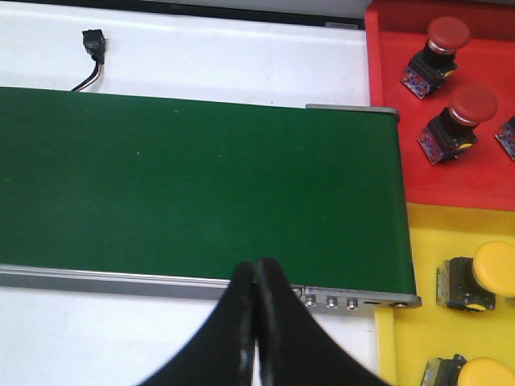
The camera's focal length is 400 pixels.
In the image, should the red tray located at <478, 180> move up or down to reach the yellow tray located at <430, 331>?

down

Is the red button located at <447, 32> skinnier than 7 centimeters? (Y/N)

Y.

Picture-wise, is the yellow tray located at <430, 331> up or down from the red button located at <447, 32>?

down

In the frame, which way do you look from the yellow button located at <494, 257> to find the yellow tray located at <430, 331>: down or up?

down

